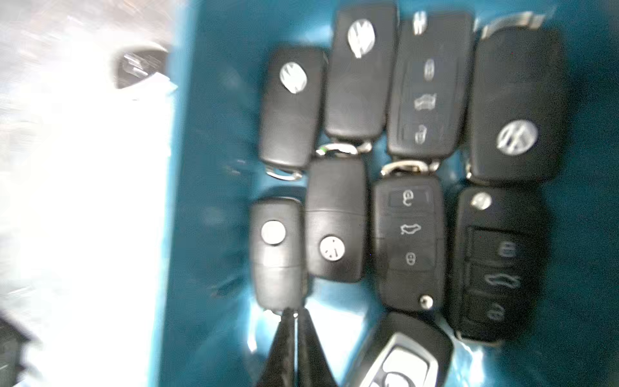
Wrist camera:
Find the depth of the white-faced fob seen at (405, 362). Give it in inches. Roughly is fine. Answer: The camera is 4 in from the white-faced fob seen at (405, 362).
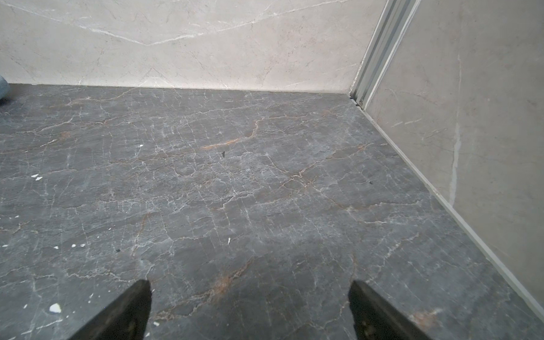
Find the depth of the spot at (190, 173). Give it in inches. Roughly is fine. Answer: The camera is 9 in from the spot at (190, 173).
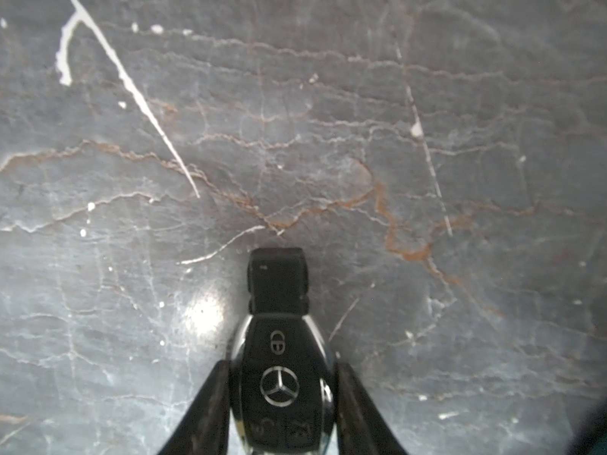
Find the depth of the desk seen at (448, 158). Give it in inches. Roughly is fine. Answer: The camera is 3 in from the desk seen at (448, 158).
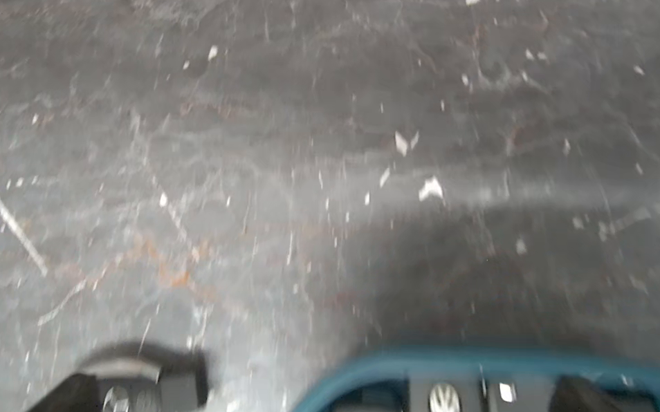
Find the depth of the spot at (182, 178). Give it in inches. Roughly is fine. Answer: The camera is 10 in from the spot at (182, 178).
